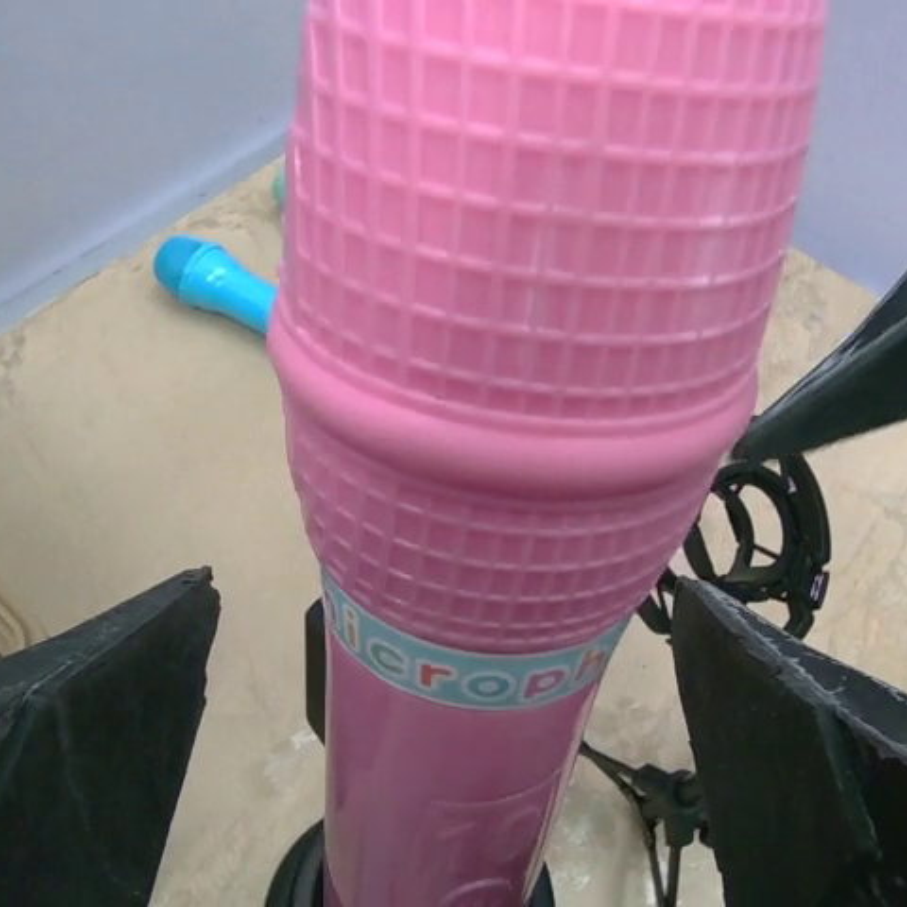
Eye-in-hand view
Q1. Determine how far the end effector tips are from the pink microphone at <545, 152>. (Unit: inches) No need to be exact.
A1. 4 inches

